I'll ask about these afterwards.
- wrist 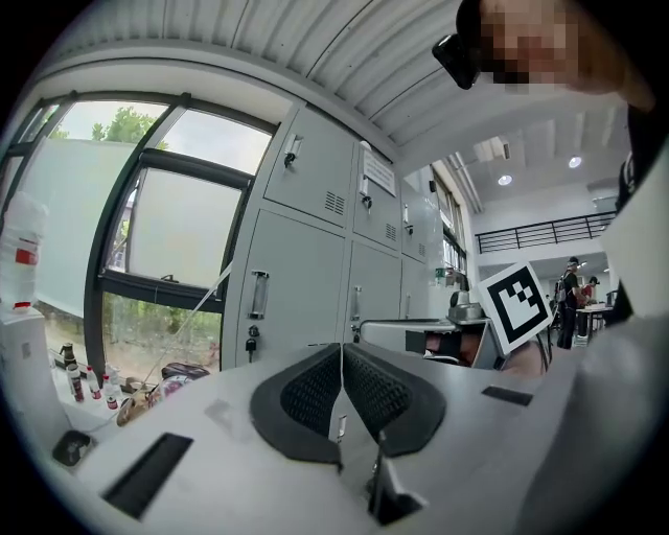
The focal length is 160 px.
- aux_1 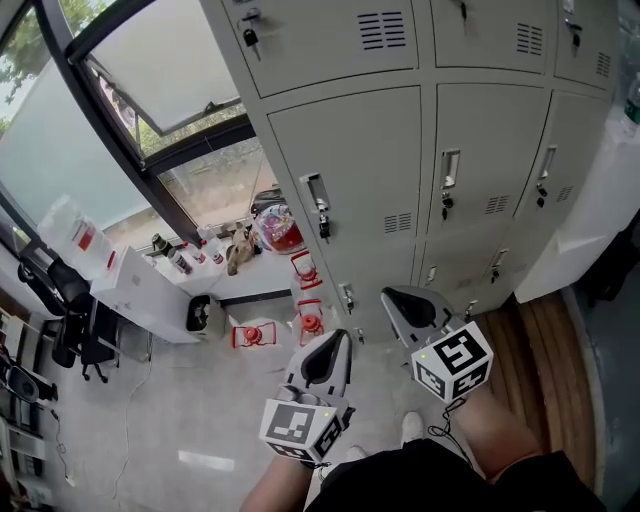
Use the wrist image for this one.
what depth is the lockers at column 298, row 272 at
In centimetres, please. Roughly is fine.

39

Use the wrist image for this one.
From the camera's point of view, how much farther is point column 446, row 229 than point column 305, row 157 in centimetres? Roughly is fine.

286

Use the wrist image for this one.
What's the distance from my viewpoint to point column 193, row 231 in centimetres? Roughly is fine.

80

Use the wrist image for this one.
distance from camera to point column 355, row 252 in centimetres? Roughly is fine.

51

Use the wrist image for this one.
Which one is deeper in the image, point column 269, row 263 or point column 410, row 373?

point column 269, row 263

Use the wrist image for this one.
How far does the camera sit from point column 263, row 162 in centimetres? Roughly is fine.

35

